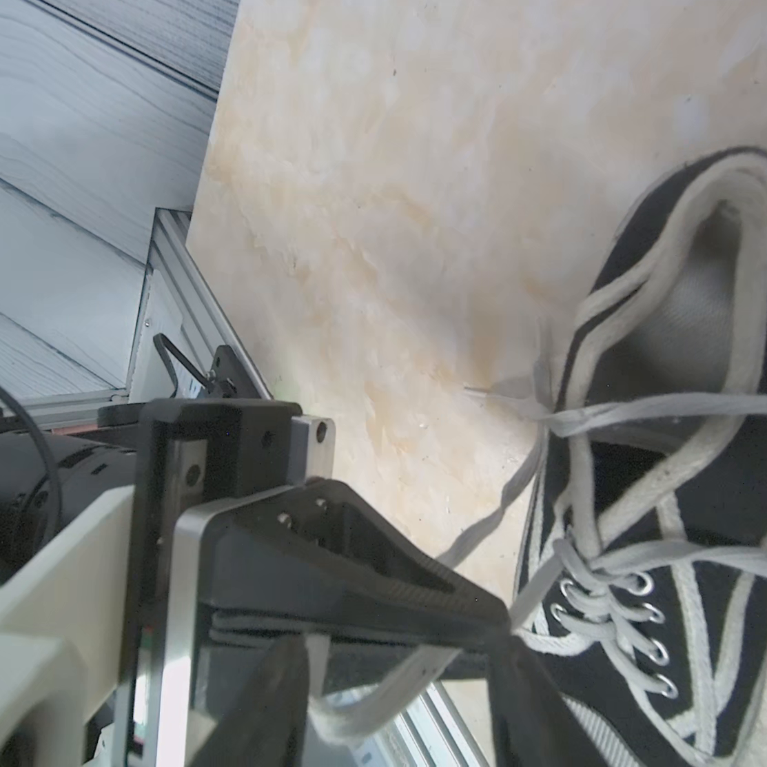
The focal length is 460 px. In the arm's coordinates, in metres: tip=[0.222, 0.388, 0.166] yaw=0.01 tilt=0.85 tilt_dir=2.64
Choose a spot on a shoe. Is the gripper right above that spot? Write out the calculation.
Shoe: at (732, 300)
Where the gripper would land: (564, 535)
Offset right in the picture ≈ 0.038 m
Offset up in the picture ≈ 0.069 m
Picture right, in the arm's axes = (cos(yaw), sin(yaw)) = (cos(0.01), sin(0.01)) = (1.000, 0.010)
Picture up, in the arm's axes = (-sin(yaw), cos(yaw)) = (-0.010, 1.000)
Move = offset right × picture right + offset up × picture up = 0.038 × (1.000, 0.010) + 0.069 × (-0.010, 1.000) = (0.037, 0.069) m
Target = tip + move = (0.222, 0.388) + (0.037, 0.069) = (0.259, 0.457) m
Length of the move = √(0.037² + 0.069²) = 0.078 m
Lined up (within 0.02 m)? 0.078 ≥ 0.02, so no
